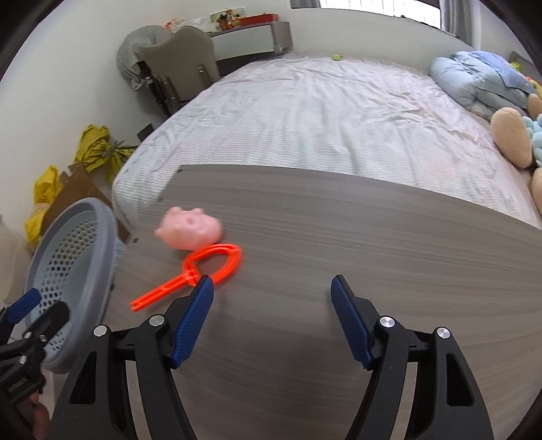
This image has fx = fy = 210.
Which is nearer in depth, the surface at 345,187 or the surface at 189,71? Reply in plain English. From the camera's viewpoint, the closer of the surface at 345,187 and the surface at 189,71 is the surface at 345,187.
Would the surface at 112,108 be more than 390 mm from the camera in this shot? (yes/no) yes
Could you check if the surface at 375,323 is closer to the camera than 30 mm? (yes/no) no
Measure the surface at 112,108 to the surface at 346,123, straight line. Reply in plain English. The 3D distance between the surface at 112,108 and the surface at 346,123 comes to 1463 mm.
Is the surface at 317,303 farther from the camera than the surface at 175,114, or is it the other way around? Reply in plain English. In terms of distance to the camera, between the surface at 317,303 and the surface at 175,114 the larger belongs to the surface at 175,114.
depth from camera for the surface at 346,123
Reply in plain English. The depth at the surface at 346,123 is 416 mm.
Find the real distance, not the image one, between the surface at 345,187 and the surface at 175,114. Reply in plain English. The surface at 345,187 and the surface at 175,114 are 773 mm apart.
